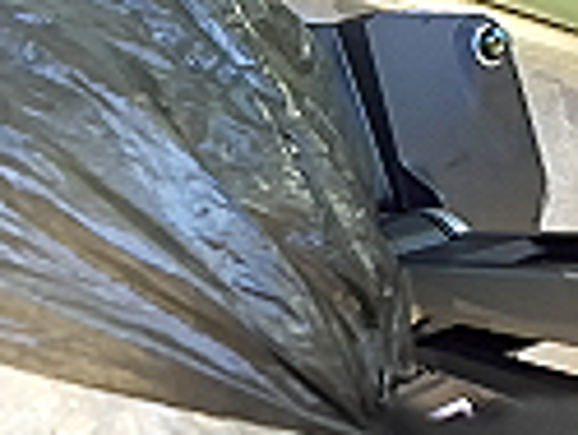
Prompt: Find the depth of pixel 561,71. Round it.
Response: 117 cm

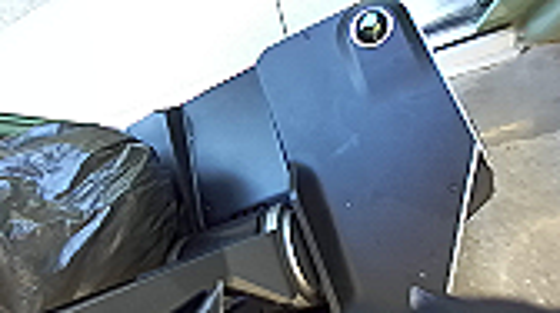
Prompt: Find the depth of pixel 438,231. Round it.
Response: 35 cm

